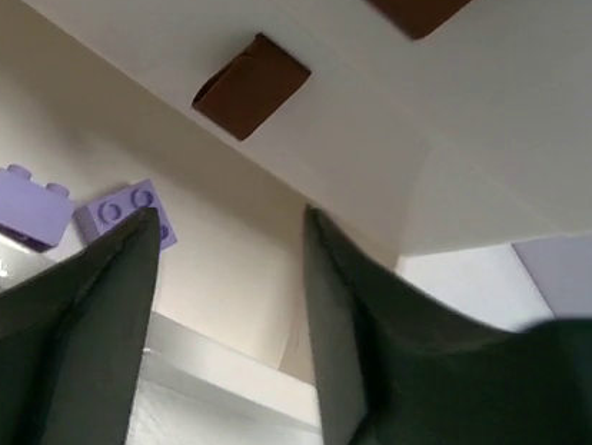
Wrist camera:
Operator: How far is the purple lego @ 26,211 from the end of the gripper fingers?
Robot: It's 9.9 centimetres.
